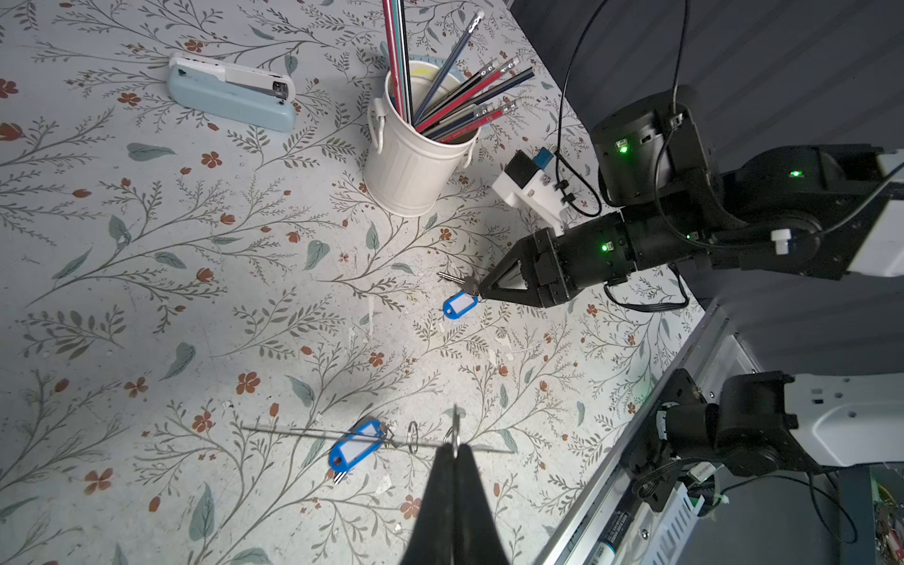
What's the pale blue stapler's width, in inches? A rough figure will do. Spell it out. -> two inches
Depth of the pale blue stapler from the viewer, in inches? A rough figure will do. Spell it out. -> twelve inches
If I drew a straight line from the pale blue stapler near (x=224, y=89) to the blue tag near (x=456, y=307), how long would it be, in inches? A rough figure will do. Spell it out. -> twelve inches
